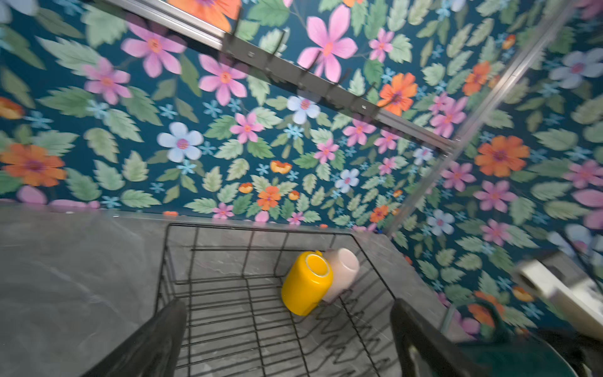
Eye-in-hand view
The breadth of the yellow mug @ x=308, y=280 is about 77 millimetres.
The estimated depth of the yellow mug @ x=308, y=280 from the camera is 389 millimetres.
